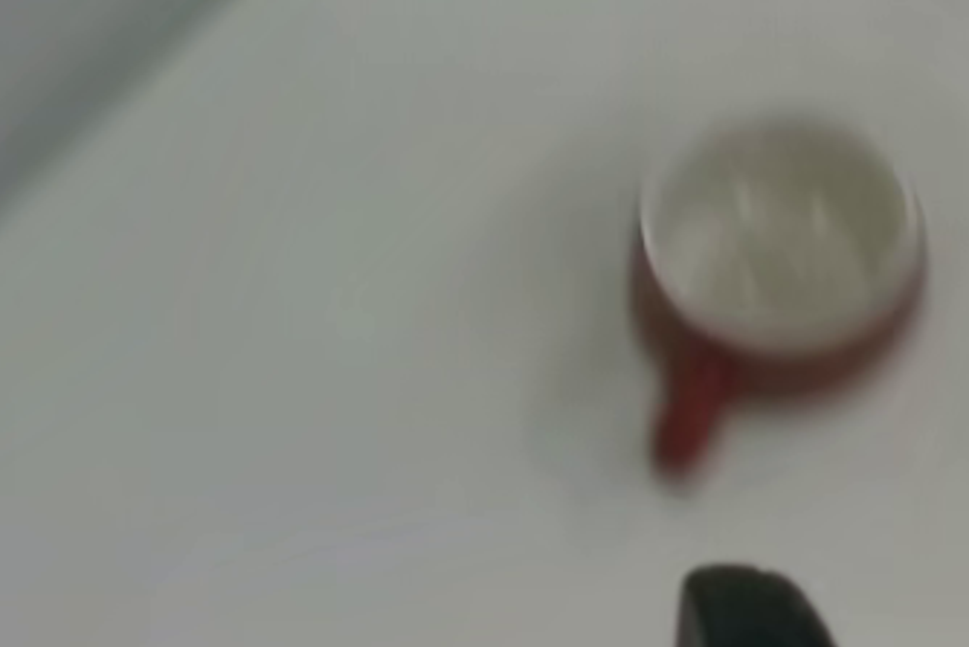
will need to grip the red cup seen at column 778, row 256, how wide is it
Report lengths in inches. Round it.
Around 4 in, I'd say.

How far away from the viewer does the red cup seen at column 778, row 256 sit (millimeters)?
608 mm from the camera.

